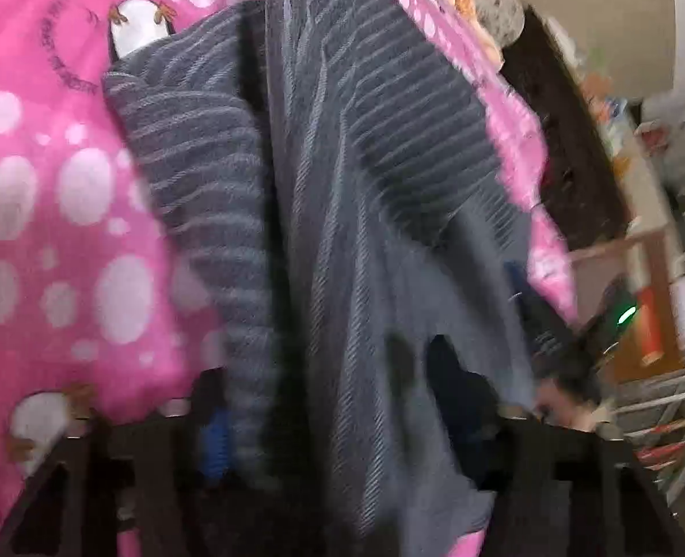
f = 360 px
In this picture, how far from the camera is the surface at (588,334) in cm? A rough figure will do.
Answer: 27
In this picture, how far from the camera is the surface at (527,93) in cm? A rough figure will do.
Answer: 105
In this picture, how far from the camera is the surface at (193,74) in cm? A rough figure will do.
Answer: 9
In this picture, how far from the camera is the surface at (546,67) in cm? A rough figure will do.
Answer: 99
In this picture, how far from the camera is the surface at (238,428) in cm? A rough figure will do.
Answer: 9
In this picture, how far from the camera is the surface at (612,88) in cm? A rough figure will do.
Answer: 112
